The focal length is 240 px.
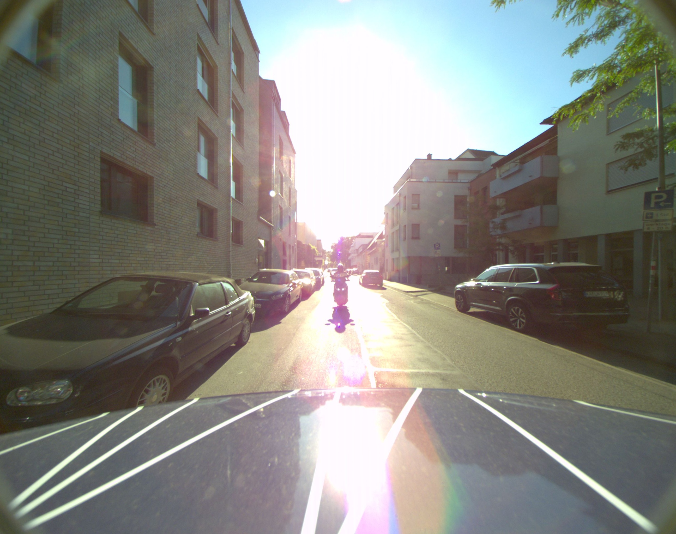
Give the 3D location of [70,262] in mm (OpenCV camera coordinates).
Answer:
(-4985, -137, 4397)

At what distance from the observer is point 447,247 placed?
76.3ft

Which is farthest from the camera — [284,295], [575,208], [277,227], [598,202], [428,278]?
[428,278]

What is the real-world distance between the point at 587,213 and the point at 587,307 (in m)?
10.4

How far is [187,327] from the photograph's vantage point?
3.01 metres

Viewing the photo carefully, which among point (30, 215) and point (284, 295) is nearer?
point (30, 215)

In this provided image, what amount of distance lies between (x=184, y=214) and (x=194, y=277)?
6.85 ft

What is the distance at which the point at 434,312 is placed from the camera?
9.49 meters

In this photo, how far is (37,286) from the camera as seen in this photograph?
3.93 metres

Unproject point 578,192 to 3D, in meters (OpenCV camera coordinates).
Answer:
(12.34, -3.95, 12.23)

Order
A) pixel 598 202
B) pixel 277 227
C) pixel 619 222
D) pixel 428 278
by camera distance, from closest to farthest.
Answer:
pixel 619 222, pixel 598 202, pixel 277 227, pixel 428 278

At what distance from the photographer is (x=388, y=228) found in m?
30.5

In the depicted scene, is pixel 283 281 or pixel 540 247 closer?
pixel 283 281

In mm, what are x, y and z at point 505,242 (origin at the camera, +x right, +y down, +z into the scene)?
(12069, -1968, 17270)

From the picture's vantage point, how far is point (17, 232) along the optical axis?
3.68 meters

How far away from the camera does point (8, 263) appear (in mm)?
3590

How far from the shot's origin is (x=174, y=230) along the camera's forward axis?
23.5 feet

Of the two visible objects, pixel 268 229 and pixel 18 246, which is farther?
pixel 268 229

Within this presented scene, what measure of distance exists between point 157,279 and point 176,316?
4667 millimetres

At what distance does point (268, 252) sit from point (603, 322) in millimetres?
16453

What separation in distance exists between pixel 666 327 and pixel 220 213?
574 inches

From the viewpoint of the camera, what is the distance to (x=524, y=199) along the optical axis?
1719 centimetres

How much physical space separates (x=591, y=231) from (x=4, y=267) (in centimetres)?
1927
